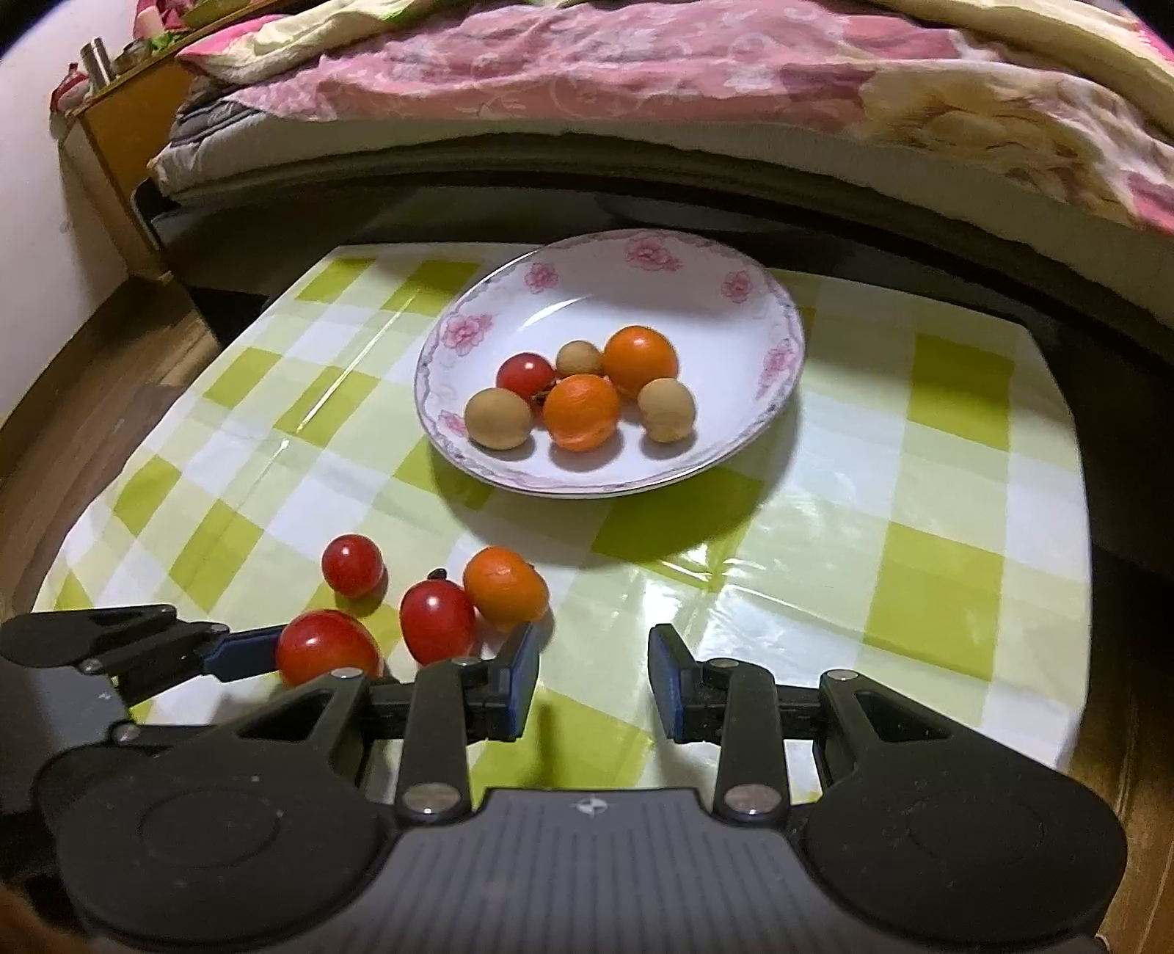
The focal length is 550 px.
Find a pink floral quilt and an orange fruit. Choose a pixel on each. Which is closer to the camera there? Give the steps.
Pink floral quilt: at (727, 74), depth ~ 18.6 cm
Orange fruit: at (580, 412), depth ~ 22.0 cm
Depths: 18.6 < 22.0
Closer to the camera: pink floral quilt
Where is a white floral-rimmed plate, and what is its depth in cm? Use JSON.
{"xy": [731, 326], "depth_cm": 25.7}
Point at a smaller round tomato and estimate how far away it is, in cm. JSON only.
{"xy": [352, 561], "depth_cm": 21.3}
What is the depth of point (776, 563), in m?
0.202
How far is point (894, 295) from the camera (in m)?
0.238
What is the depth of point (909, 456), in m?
0.214
